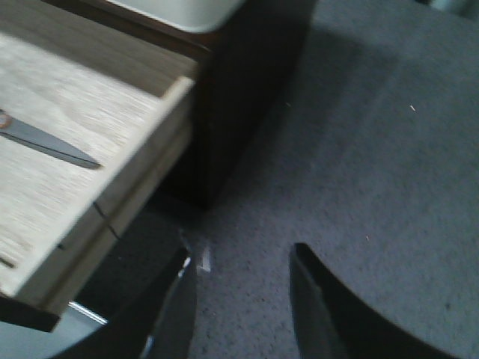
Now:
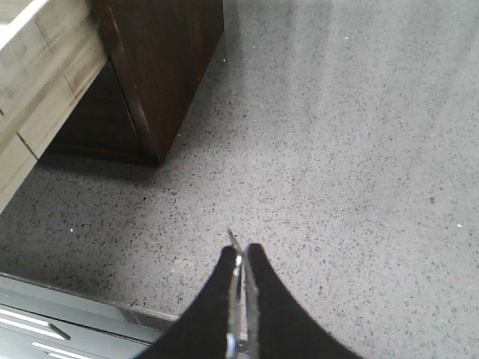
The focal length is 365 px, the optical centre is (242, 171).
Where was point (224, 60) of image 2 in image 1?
[288, 104]
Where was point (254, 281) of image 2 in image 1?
on the gripper
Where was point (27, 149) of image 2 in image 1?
[112, 231]
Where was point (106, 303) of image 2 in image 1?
hidden
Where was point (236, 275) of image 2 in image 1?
on the gripper
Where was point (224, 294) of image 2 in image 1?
on the gripper
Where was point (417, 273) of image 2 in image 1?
out of view
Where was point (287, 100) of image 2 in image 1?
[338, 168]
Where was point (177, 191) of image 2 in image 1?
[218, 243]
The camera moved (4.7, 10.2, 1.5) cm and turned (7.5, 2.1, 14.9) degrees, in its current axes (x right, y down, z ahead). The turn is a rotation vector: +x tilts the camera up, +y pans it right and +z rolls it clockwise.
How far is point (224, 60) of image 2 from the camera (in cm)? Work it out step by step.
Same point in image 1: (288, 104)
Lens distortion: small
Corrected for the turn = (288, 104) rotated by (-7.5, -2.1, -14.9) degrees = (262, 144)
Parallax in y = 144 - 60 = 84 px
Pixels from centre = 144 - 171 = -27 px
Depth = (focal length * move down - pixels from centre * move ahead) / parallax = (365 * 10.2 - (-27) * 1.5) / 84 = (3723 - (-40.5)) / 84 = 3763.5 / 84 = 44.8 cm
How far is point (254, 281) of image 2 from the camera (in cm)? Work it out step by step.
Same point in image 1: it moves with the camera, so can't triangulate
Estimated depth ~ 8.9 cm
